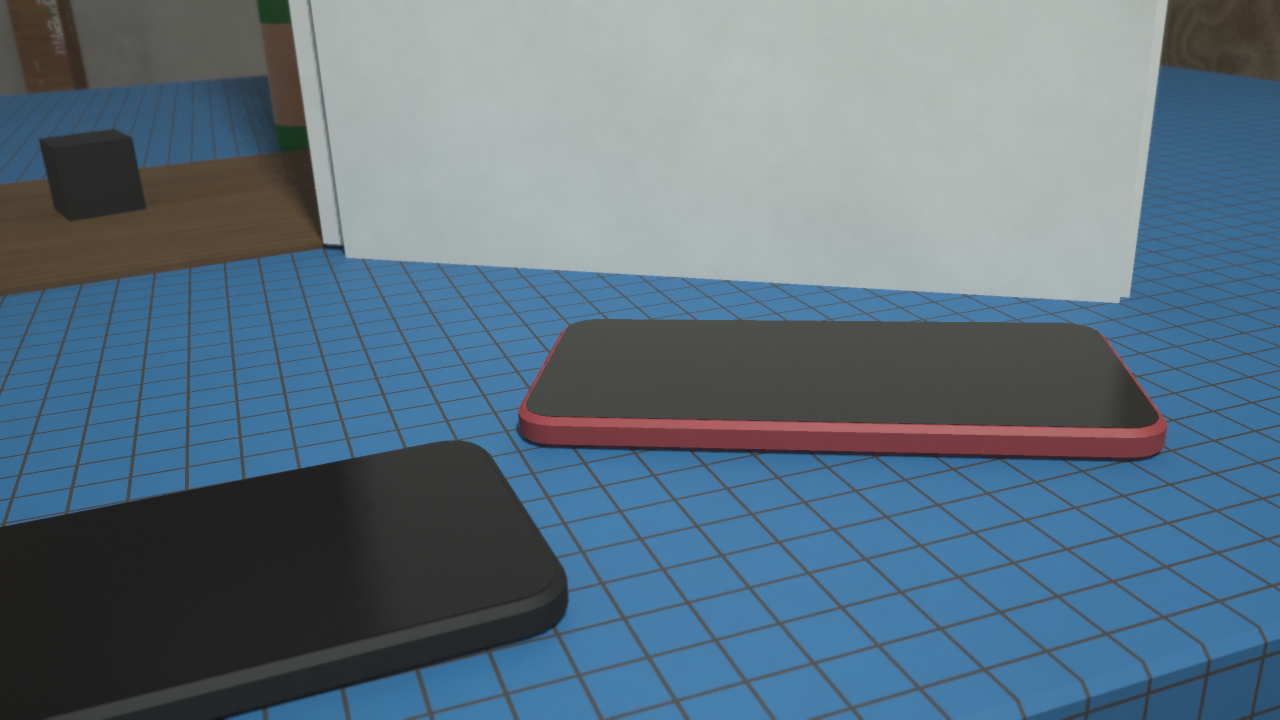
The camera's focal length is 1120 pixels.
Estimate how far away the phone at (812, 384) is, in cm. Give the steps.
Actual size ≈ 15.4 cm
Edge pixels: (535, 378), (1146, 393)
Size in pixels = √((1146 - 535)² + (393 - 378)²) = 611 px
Depth = focal length × actual size / size in pixels = 1120 × 15.4 / 611 = 28.2 cm
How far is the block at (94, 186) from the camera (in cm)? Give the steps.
Actual size ≈ 3.7 cm
Edge pixels: (85, 133), (99, 216)
Size in pixels = √((99 - 85)² + (216 - 133)²) = 84 px
Depth = focal length × actual size / size in pixels = 1120 × 3.7 / 84 = 49.3 cm
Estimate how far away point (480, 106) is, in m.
0.405
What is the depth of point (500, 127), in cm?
40.6
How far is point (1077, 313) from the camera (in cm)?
35.5
